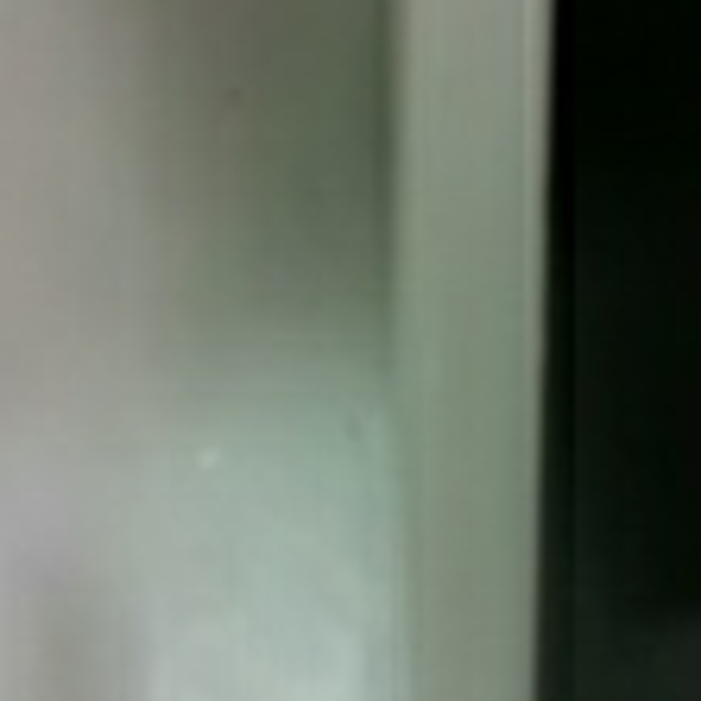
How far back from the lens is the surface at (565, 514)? 3.3 inches.
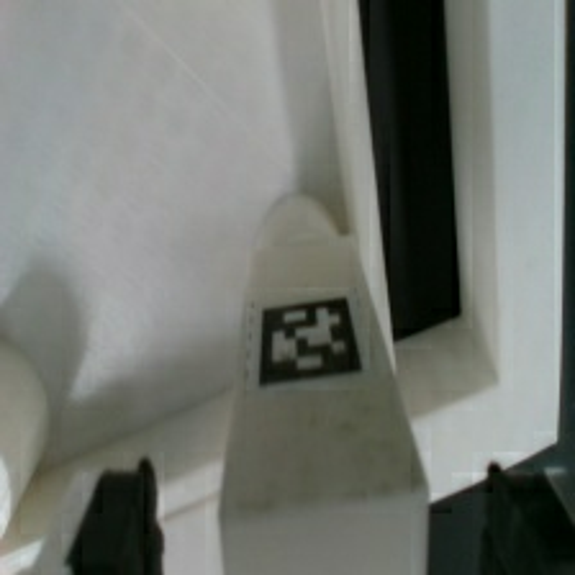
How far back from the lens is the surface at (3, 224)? 5.4 inches.
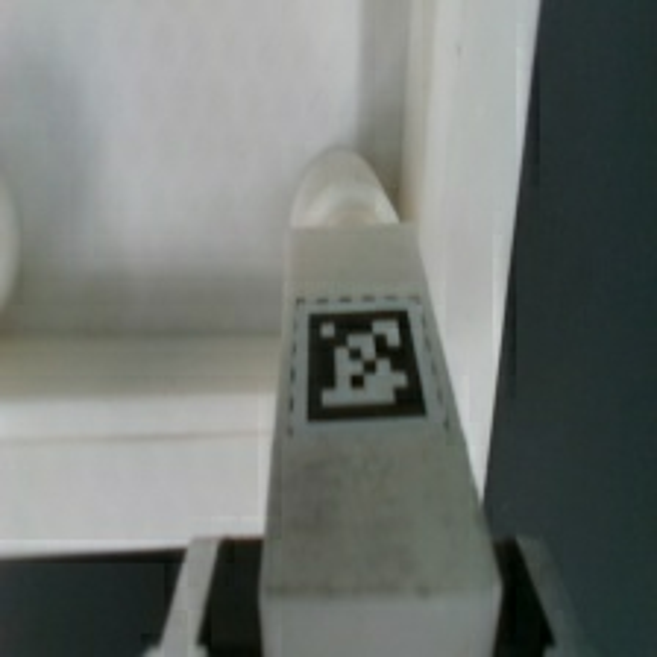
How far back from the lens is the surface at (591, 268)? 6.5 inches.
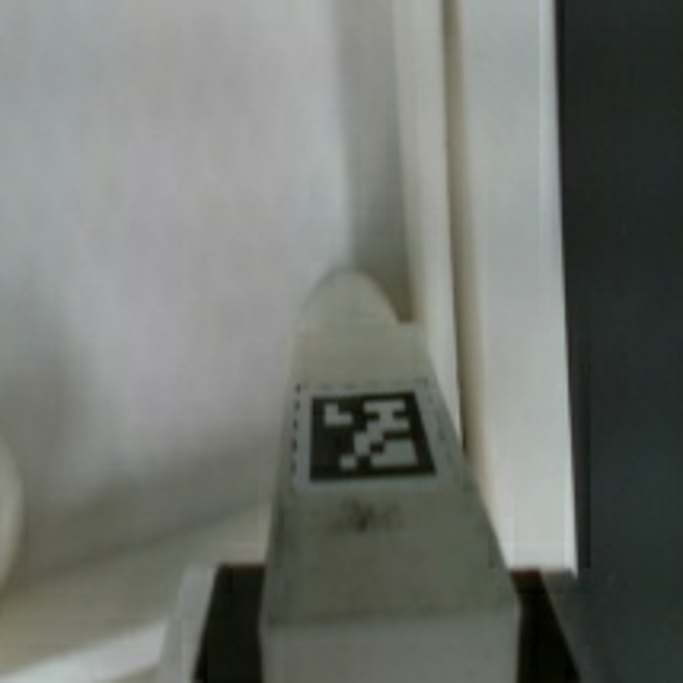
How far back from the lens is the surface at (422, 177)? 4.5 inches.
